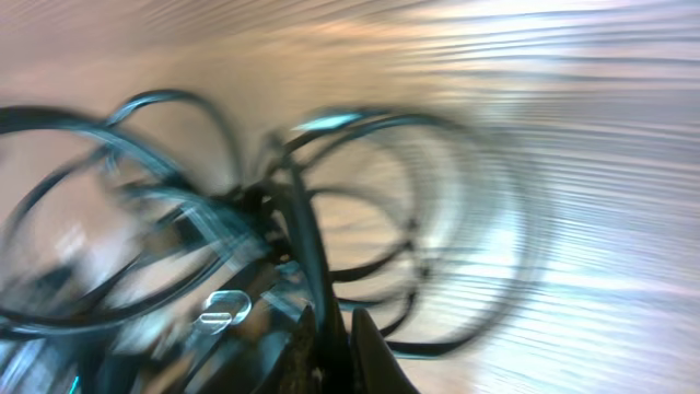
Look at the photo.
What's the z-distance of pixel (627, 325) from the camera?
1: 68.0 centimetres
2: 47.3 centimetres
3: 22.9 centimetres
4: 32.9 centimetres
3: 22.9 centimetres

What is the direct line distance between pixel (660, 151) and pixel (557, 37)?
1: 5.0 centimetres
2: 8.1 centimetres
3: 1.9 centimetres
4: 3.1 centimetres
2: 8.1 centimetres

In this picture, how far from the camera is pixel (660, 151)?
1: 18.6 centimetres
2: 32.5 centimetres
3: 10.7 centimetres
1: 18.6 centimetres

